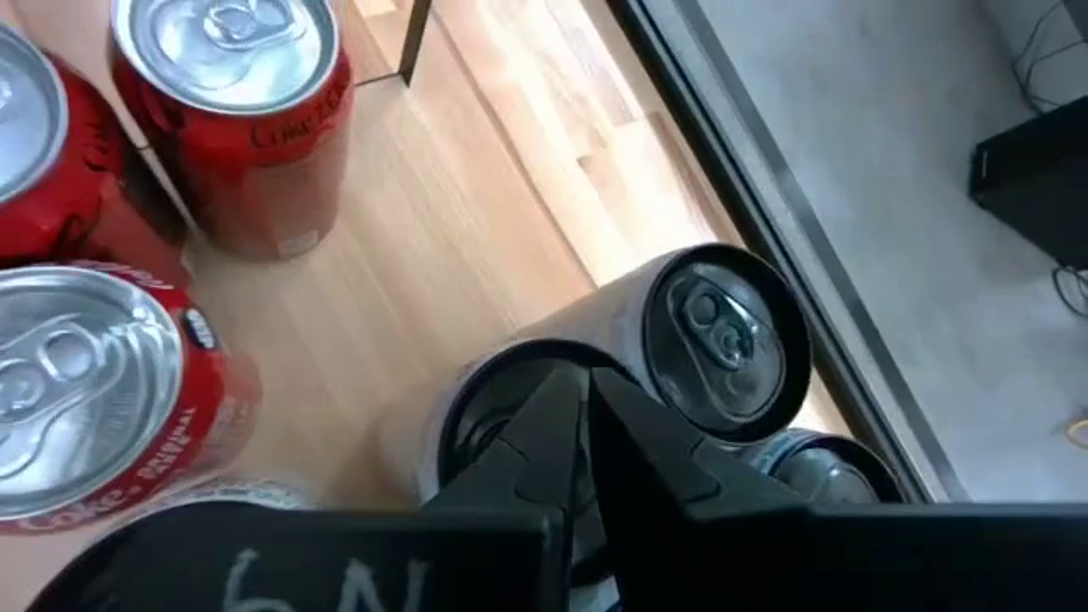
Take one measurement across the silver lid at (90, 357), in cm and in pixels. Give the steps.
True span: about 4.8 cm
Edges: (90, 271), (90, 492)
Span in pixels = 492 - 271 = 221 px
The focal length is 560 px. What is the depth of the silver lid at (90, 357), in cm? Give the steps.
Distance from the camera = focal length * true span / span in pixels = 560 * 4.8 / 221 = 12.2 cm
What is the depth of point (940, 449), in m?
1.673
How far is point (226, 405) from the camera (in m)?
0.149
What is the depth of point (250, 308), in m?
0.245
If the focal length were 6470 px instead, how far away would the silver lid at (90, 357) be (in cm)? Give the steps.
Distance from the camera = focal length * true span / span in pixels = 6470 * 4.8 / 221 = 140.5 cm
